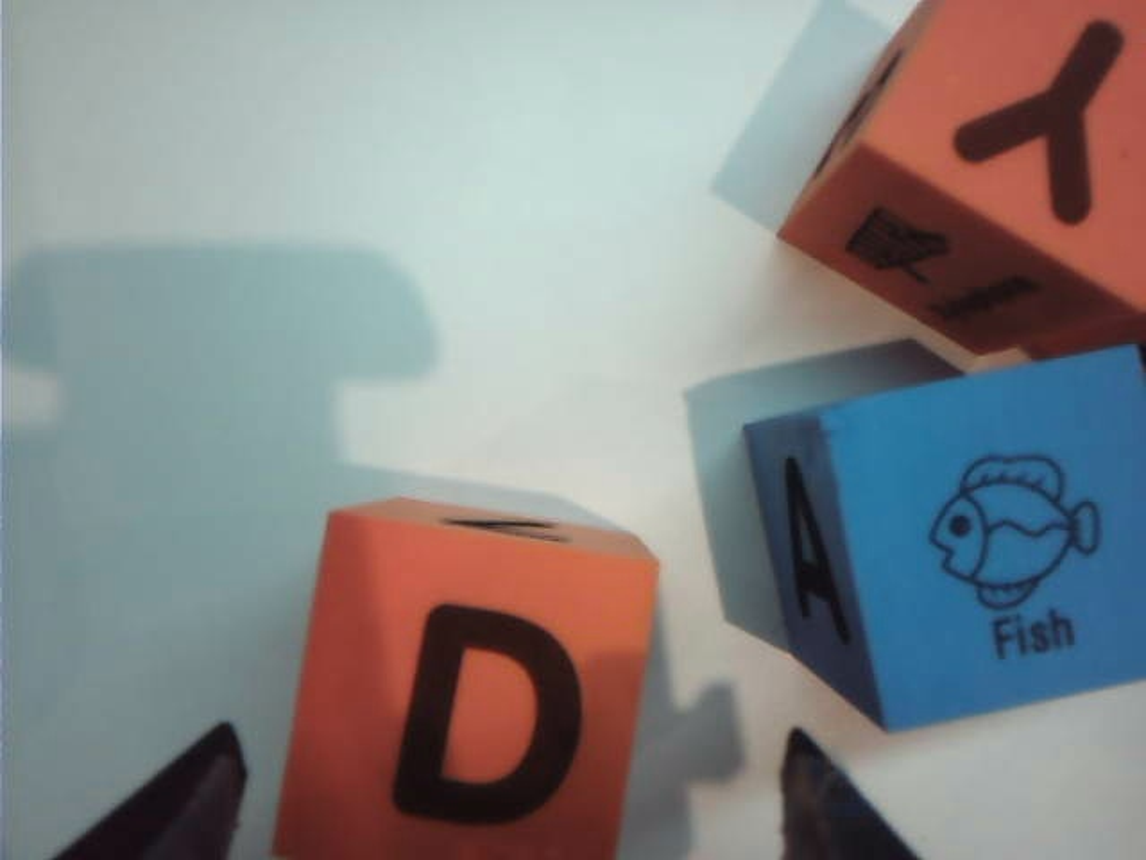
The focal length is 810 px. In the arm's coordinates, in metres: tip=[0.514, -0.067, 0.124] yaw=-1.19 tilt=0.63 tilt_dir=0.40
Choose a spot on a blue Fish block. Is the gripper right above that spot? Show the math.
Blue Fish block: pixel (949, 540)
Where the gripper would land: (519, 728)
Error right in the picture ≈ 0.062 m
Error up in the picture ≈ 0.027 m
Picture right, in the arm's axes = (cos(yaw), sin(yaw)) = (cos(-1.19), sin(-1.19)) = (0.372, -0.928)
Picture up, in the arm's axes = (-sin(yaw), cos(yaw)) = (0.928, 0.372)
Move = error right × picture right + error up × picture up = 0.062 × (0.372, -0.928) + 0.027 × (0.928, 0.372) = (0.048, -0.047) m
Goal = tip + move = (0.514, -0.067) + (0.048, -0.047) = (0.562, -0.114) m
Length of the move = √(0.048² + (-0.047)²) = 0.067 m
Lined up (within 0.02 m)? 0.067 ≥ 0.02, so no
